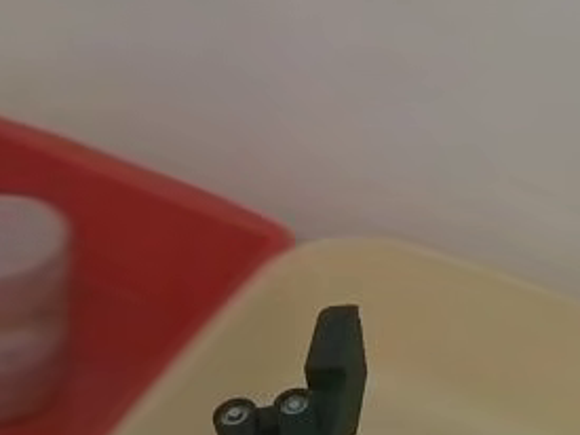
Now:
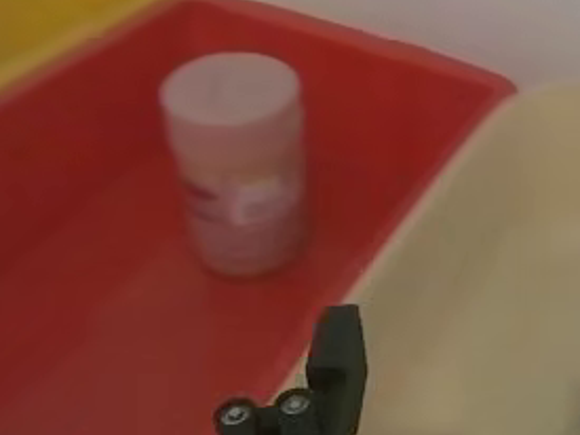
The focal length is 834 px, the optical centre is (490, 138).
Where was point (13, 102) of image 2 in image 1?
out of view
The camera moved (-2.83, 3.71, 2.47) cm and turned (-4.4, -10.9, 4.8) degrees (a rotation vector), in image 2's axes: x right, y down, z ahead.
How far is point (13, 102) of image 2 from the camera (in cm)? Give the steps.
Same point in image 1: out of view, so can't triangulate
Depth by eye: about 32.3 cm
